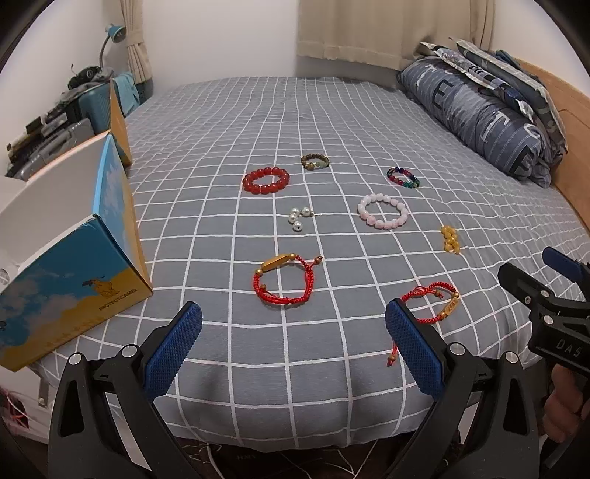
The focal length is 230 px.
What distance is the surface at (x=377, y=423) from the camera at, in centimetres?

Close to 12.8 cm.

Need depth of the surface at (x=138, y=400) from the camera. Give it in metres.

Depth: 0.041 m.

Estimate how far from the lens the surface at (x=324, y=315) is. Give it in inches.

Looks like 7.8 in.

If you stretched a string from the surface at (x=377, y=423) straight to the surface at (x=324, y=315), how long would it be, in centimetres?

Approximately 11.2 cm.

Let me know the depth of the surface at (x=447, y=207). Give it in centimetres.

Looks like 31.9 cm.

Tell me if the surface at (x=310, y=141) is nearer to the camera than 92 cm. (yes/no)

yes

